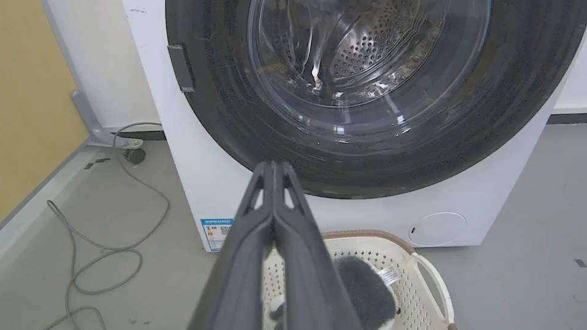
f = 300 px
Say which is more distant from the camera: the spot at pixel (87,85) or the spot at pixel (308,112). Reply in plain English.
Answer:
The spot at pixel (87,85) is further away.
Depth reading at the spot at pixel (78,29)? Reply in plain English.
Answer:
The spot at pixel (78,29) sits about 87.1 cm away.
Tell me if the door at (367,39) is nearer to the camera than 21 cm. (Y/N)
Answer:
N
